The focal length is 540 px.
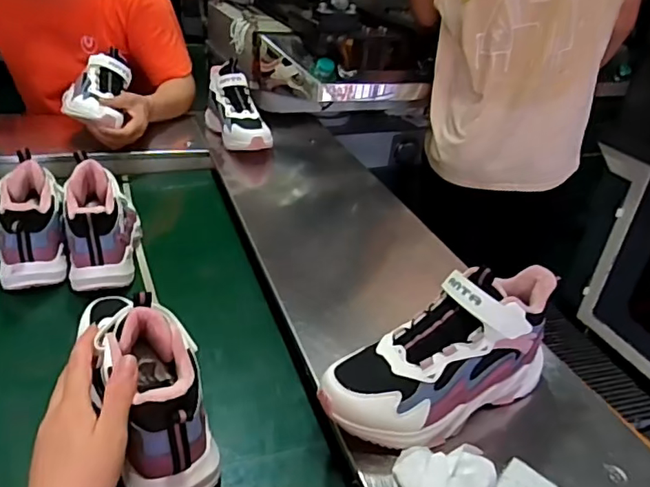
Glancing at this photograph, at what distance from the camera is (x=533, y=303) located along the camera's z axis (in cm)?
54.8

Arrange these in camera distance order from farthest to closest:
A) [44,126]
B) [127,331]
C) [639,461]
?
[44,126] → [639,461] → [127,331]

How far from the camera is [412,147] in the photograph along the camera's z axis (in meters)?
1.523

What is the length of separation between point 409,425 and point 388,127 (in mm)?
1243

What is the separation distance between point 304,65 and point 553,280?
78.0 cm

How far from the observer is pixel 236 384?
1.947 feet

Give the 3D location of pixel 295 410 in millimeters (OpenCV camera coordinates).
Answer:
(-32, 181, 580)

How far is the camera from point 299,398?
1.953 ft

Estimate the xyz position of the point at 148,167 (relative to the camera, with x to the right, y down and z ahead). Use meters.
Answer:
(-0.338, -0.145, 1.026)

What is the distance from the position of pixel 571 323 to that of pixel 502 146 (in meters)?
1.054

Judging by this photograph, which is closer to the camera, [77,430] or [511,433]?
[77,430]

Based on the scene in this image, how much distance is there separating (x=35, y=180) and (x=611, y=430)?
2.425ft

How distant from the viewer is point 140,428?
1.393ft

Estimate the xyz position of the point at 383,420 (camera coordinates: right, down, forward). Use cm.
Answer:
(5.2, 15.8, 47.8)

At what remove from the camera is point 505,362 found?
52.5 cm

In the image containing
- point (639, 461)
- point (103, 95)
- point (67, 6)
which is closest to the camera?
point (639, 461)

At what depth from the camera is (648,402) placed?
64.54 inches

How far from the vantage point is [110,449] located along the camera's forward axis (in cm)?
39.5

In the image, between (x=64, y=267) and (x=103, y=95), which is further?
(x=103, y=95)

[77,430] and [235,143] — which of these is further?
[235,143]

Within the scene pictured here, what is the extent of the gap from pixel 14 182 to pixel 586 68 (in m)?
1.001

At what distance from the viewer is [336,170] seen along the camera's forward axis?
1.236m

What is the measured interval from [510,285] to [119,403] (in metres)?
0.397
